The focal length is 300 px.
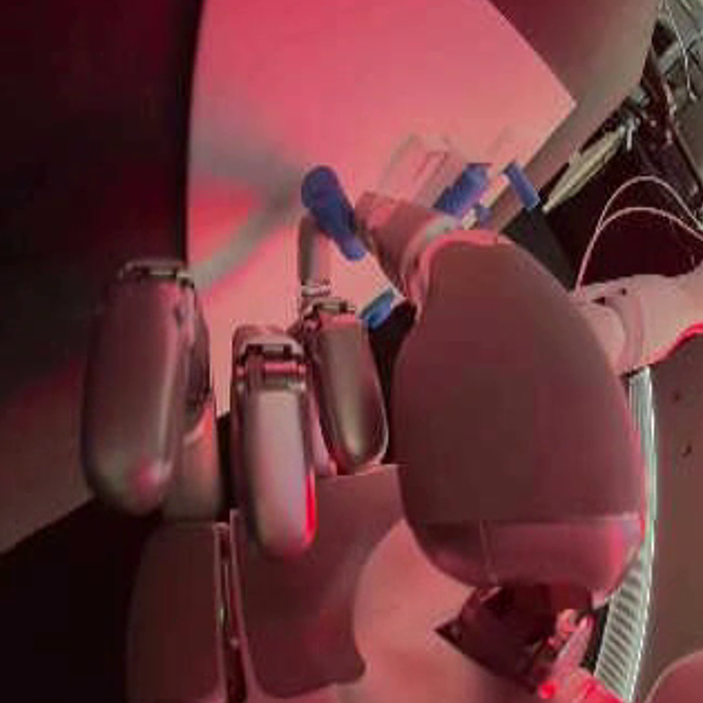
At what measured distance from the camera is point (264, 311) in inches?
7.84

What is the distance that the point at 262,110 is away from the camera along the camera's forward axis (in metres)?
0.080

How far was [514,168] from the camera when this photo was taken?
0.243 m

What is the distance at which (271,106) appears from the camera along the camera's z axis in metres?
0.081

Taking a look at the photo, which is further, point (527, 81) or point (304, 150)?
point (527, 81)

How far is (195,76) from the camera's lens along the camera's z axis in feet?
0.194

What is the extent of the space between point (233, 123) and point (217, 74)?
0.016 m

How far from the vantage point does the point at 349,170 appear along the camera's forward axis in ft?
0.438

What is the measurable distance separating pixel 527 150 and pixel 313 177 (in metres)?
0.286

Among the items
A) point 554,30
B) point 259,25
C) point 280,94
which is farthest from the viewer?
point 554,30

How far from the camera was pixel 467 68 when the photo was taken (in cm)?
11.2

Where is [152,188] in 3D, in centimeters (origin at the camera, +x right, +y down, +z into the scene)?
(-6.6, -3.9, 8.0)

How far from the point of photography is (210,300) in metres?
0.148

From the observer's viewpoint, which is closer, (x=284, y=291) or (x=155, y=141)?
(x=155, y=141)

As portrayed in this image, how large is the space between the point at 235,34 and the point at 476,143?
0.185 meters

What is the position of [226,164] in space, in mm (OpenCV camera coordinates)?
(-43, -49, 89)

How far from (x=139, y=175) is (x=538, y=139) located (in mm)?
361

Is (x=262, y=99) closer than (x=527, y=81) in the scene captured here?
Yes

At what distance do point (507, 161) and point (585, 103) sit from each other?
0.204 meters

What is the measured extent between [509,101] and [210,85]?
197 mm

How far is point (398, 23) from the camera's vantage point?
7.7 centimetres

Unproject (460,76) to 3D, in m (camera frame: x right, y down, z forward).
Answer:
(0.053, -0.108, 0.116)

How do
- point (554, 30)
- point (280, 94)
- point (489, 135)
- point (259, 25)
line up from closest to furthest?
point (259, 25), point (280, 94), point (554, 30), point (489, 135)
